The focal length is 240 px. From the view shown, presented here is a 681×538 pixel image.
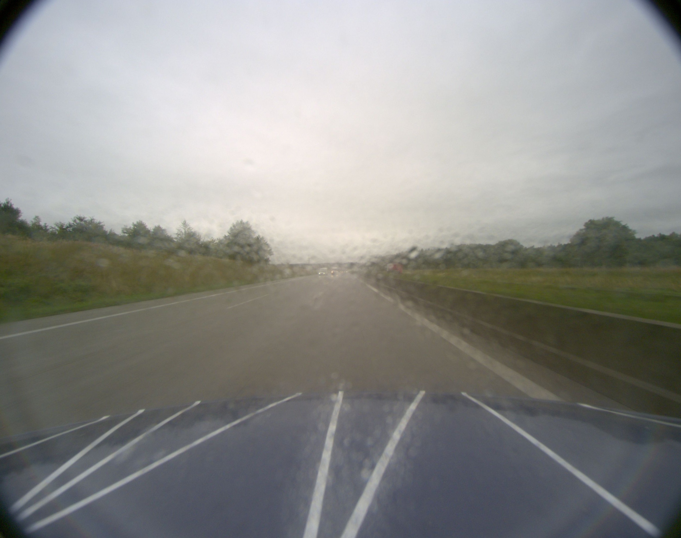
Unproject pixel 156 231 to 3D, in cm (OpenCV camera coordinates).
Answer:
(-3836, -836, 4950)

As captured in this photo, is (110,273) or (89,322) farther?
(110,273)

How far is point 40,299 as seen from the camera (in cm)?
1218

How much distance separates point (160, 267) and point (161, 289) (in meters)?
5.17

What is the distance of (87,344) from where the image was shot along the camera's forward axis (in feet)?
19.3

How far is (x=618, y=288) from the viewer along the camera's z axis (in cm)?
2213

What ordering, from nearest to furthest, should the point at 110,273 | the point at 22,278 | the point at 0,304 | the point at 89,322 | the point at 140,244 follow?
1. the point at 89,322
2. the point at 0,304
3. the point at 22,278
4. the point at 110,273
5. the point at 140,244

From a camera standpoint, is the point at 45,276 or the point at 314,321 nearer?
the point at 314,321

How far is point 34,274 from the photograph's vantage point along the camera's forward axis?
1379 cm

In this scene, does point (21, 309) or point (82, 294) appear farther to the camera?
point (82, 294)

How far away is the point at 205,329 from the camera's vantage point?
7050 millimetres

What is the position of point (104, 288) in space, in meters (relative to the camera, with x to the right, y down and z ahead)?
(-15.57, 1.10, 15.68)

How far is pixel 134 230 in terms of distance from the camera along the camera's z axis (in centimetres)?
4498

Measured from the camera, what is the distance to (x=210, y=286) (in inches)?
909

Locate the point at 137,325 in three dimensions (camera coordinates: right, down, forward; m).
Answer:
(-6.91, 1.79, 8.06)

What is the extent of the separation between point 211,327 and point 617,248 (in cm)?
5092

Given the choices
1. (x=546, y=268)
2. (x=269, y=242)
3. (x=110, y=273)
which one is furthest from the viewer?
(x=269, y=242)

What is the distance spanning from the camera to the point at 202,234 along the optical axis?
6257 cm

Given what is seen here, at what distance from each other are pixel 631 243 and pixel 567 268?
42.8 ft

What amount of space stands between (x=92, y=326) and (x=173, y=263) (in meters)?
24.4

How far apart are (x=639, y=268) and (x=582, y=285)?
31.5ft

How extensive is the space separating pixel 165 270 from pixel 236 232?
93.4ft

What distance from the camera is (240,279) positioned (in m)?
35.6
